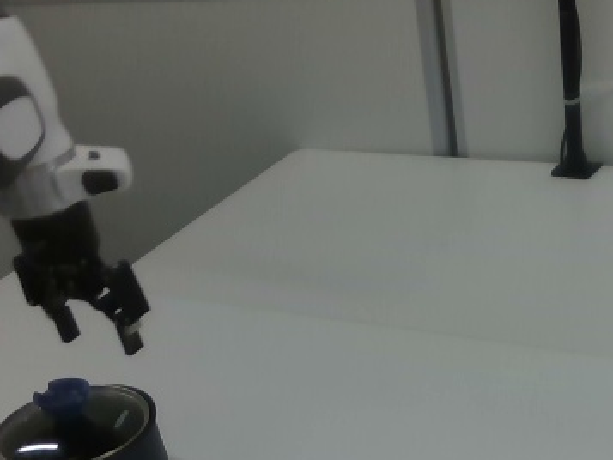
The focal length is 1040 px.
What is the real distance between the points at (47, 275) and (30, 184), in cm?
13.1
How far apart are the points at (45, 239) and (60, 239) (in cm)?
1.4
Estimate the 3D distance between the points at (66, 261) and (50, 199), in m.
0.066
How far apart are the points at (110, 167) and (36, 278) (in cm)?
18.2
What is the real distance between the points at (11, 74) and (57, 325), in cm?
29.4
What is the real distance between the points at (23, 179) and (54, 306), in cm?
17.5
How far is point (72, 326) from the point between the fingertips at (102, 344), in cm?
4.5
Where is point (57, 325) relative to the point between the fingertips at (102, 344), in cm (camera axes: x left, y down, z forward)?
4.8, -2.0, 0.0
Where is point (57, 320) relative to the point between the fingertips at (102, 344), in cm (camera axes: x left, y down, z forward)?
4.7, -2.5, -0.3
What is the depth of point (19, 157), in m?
0.888
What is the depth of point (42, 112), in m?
0.946
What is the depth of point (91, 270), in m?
1.034
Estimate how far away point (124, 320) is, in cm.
105.0
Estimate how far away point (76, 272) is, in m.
1.043
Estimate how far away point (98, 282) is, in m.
1.043
